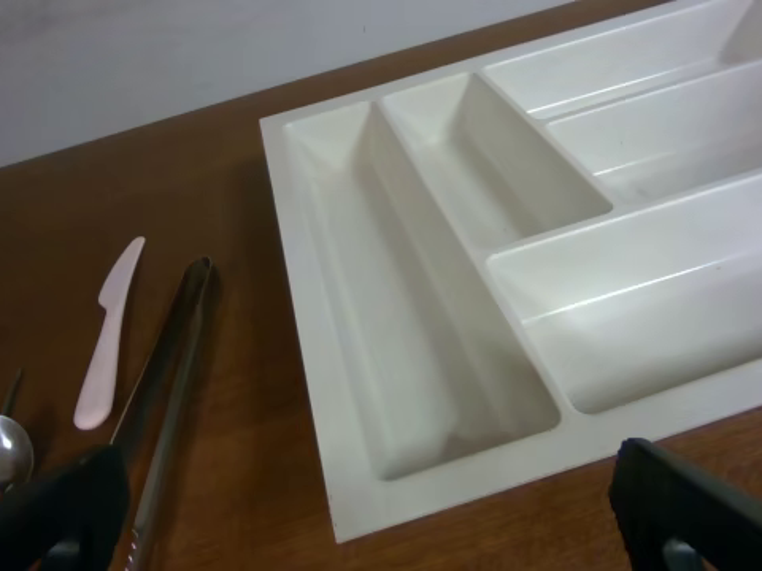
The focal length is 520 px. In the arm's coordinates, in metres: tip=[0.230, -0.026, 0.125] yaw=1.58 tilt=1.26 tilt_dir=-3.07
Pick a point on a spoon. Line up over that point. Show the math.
Spoon: at (2, 444)
Going straight down, the gripper lands: below the picture
Offset right in the picture ≈ -0.212 m
Offset up in the picture ≈ 0.085 m
Picture right, in the arm's axes = (cos(yaw), sin(yaw)) = (cos(1.58), sin(1.58)) = (-0.009, 1.000)
Picture up, in the arm's axes = (-sin(yaw), cos(yaw)) = (-1.000, -0.009)
Move = offset right × picture right + offset up × picture up = -0.212 × (-0.009, 1.000) + 0.085 × (-1.000, -0.009) = (-0.083, -0.213) m
Goal = tip + move = (0.230, -0.026) + (-0.083, -0.213) = (0.147, -0.239) m
Length of the move = √((-0.083)² + (-0.213)²) = 0.229 m
Lined up before the move (within 0.02 m)? 0.229 ≥ 0.02, so no
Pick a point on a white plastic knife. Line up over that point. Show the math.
White plastic knife: at (94, 403)
Going straight down, the gripper lands: below the picture
Offset right in the picture ≈ -0.185 m
Offset up in the picture ≈ 0.118 m
Picture right, in the arm's axes = (cos(yaw), sin(yaw)) = (cos(1.58), sin(1.58)) = (-0.009, 1.000)
Picture up, in the arm's axes = (-sin(yaw), cos(yaw)) = (-1.000, -0.009)
Move = offset right × picture right + offset up × picture up = -0.185 × (-0.009, 1.000) + 0.118 × (-1.000, -0.009) = (-0.116, -0.186) m
Goal = tip + move = (0.230, -0.026) + (-0.116, -0.186) = (0.114, -0.212) m
Length of the move = √((-0.116)² + (-0.186)²) = 0.219 m
Lined up before the move (within 0.02 m)? 0.219 ≥ 0.02, so no
